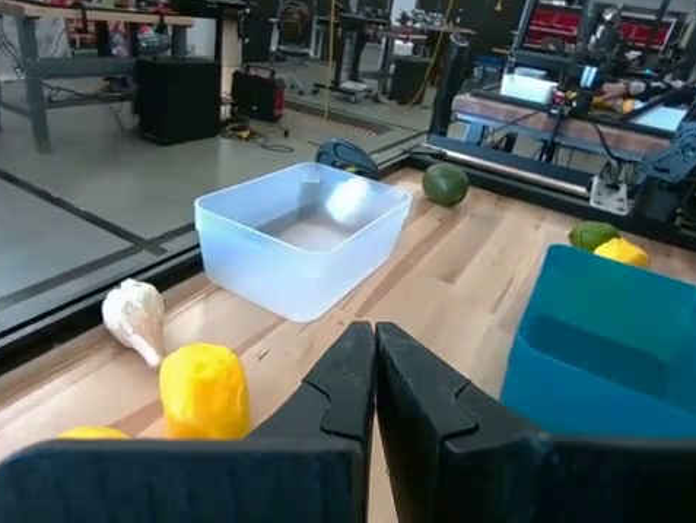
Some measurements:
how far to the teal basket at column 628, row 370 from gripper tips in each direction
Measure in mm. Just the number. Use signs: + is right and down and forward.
(+222, +150, +225)
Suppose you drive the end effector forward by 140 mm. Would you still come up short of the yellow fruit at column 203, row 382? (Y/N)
N.
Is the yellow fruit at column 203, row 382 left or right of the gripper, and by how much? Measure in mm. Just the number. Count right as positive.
-77
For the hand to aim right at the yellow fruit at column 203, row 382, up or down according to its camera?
down
